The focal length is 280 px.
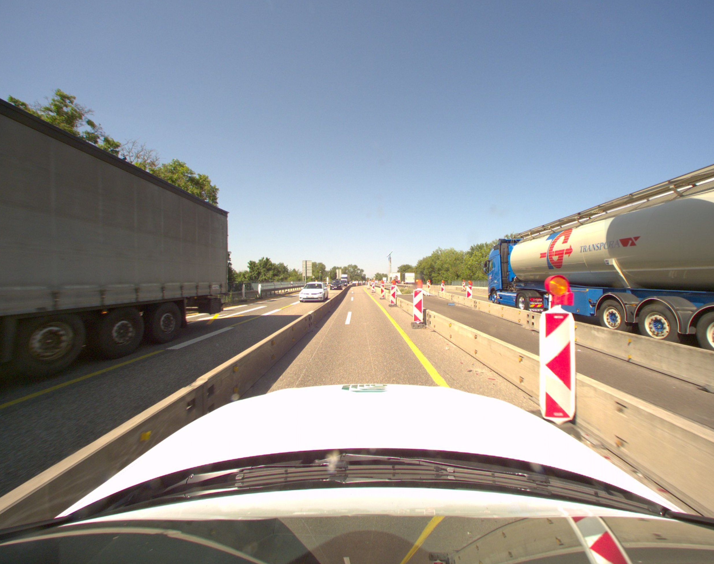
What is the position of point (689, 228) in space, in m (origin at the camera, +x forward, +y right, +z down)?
(5.54, 6.73, -1.07)

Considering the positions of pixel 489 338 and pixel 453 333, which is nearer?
pixel 489 338

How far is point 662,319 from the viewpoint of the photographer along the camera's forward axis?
20.3 ft

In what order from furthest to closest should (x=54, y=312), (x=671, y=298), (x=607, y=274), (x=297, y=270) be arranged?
(x=297, y=270), (x=607, y=274), (x=671, y=298), (x=54, y=312)

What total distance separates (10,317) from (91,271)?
116cm

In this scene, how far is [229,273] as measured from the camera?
10278 millimetres

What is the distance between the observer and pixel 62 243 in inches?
179

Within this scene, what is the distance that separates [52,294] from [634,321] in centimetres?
1201

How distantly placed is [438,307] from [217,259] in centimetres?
1092

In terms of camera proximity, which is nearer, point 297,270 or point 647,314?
point 647,314

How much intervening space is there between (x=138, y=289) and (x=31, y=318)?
5.30 ft

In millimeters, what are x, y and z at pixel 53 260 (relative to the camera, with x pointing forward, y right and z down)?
(4465, -4791, -326)

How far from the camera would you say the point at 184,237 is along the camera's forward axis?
772 cm

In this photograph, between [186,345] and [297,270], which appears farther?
[297,270]

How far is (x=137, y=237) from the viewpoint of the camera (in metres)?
6.09

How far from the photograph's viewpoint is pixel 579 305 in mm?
8959

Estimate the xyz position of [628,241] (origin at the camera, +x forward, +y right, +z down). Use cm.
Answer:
(703, 692, -101)

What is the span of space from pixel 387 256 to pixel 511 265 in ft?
116

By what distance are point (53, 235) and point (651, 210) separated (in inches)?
473

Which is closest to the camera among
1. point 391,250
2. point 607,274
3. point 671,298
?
point 671,298

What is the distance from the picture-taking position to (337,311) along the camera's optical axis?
1381 centimetres

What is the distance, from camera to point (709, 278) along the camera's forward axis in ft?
18.5

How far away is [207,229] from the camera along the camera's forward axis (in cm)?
886
